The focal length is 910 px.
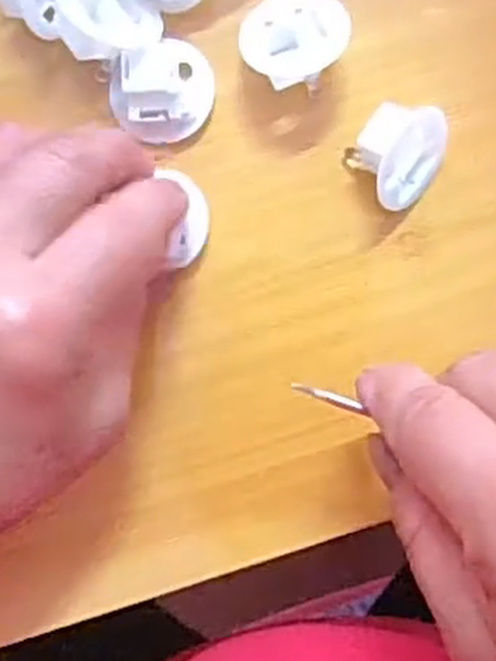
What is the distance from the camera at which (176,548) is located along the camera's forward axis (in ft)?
0.96

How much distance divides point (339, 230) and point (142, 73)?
7.9 cm

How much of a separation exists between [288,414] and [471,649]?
99 mm

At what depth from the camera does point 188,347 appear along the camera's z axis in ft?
0.95

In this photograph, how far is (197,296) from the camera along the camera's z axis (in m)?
0.29

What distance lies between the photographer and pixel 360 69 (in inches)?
11.48

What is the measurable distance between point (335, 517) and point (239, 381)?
0.178 ft

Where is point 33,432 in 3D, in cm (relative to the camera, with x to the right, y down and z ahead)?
(-5.2, 2.5, 22.4)

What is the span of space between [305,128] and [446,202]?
0.05 meters

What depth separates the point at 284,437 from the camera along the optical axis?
29.1cm

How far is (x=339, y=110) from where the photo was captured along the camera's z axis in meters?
0.29

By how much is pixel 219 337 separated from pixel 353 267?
49mm

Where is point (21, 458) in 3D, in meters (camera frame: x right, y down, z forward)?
(-0.055, 0.031, 0.226)

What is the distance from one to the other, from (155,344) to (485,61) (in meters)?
0.14

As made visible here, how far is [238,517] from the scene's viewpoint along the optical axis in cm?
29.2

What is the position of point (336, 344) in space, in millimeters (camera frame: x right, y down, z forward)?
(29, 4, 294)

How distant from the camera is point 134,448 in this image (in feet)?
0.95

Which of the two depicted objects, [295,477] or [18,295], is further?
[295,477]

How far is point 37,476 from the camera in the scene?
23.4cm

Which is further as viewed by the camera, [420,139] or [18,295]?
[420,139]
